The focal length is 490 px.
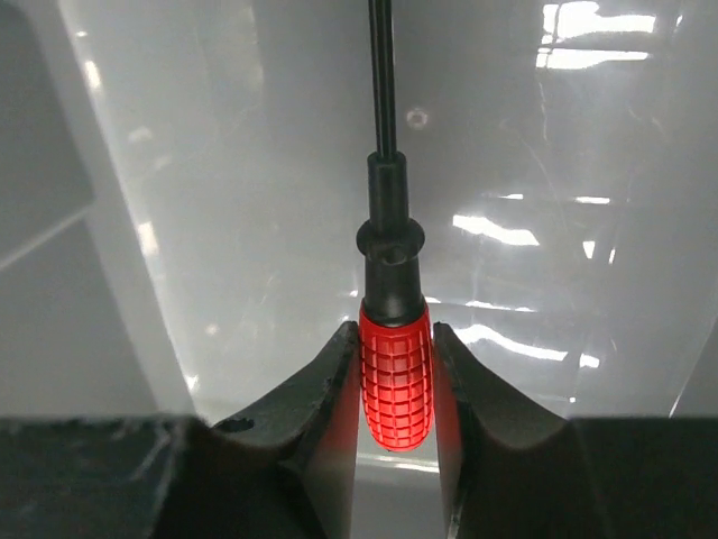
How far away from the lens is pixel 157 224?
21.3 cm

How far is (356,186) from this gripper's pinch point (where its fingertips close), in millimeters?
62

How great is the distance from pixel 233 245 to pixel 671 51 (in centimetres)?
17.4

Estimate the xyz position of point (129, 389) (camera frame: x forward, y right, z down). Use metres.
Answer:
(0.236, -0.107, 0.056)

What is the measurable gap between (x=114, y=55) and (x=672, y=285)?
8.80 inches

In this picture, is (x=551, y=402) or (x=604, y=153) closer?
(x=604, y=153)

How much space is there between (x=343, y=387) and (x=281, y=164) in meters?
0.110

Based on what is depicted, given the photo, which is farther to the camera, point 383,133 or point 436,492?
point 436,492

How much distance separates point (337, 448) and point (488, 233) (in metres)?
0.120

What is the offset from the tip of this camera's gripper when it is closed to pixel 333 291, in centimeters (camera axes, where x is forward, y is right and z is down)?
(6.5, -2.4, -0.9)

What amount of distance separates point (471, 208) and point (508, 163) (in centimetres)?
2.2

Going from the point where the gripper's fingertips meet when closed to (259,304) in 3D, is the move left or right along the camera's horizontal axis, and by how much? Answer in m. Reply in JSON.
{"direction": "left", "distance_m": 0.059}

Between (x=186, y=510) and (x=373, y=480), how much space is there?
25.7cm

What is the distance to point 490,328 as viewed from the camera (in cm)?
20.7

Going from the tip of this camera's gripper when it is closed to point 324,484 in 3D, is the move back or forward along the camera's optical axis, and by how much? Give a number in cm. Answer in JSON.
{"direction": "back", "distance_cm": 7.6}

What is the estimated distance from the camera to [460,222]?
18.2 cm

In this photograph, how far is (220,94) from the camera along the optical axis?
17.5 cm

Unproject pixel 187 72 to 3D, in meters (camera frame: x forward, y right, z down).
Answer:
(0.174, -0.059, -0.068)

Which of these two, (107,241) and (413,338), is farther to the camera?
(107,241)

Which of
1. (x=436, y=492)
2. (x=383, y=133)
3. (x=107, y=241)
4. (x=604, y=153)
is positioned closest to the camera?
(x=383, y=133)

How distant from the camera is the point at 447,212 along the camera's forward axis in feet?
0.594

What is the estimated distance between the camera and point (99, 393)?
21.8 cm

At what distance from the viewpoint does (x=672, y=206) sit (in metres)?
0.162

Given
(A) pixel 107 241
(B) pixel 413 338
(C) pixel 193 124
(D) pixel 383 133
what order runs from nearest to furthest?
(D) pixel 383 133 < (B) pixel 413 338 < (C) pixel 193 124 < (A) pixel 107 241

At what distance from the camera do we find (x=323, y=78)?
0.164m

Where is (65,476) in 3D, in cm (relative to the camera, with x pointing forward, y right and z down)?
(3.3, -1.9, 1.3)

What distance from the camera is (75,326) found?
0.659 ft
